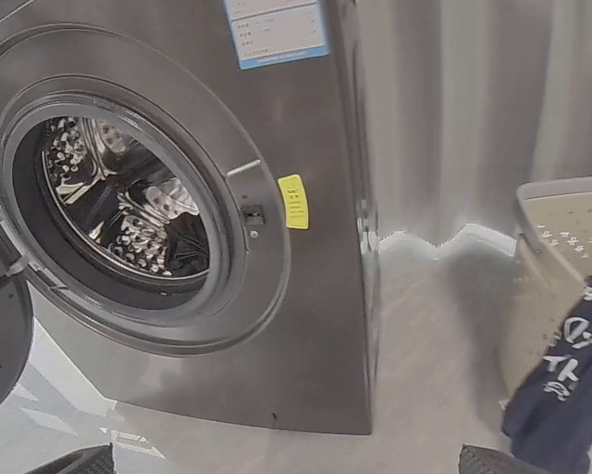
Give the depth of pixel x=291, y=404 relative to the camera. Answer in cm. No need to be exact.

about 55 centimeters

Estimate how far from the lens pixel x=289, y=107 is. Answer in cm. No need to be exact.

about 28 centimeters

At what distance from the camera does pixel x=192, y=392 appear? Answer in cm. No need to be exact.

about 60 centimeters

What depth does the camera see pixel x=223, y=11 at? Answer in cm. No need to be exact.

about 24 centimeters

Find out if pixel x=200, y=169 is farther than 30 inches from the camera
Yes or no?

no

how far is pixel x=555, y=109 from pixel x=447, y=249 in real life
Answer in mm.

about 444 millimeters

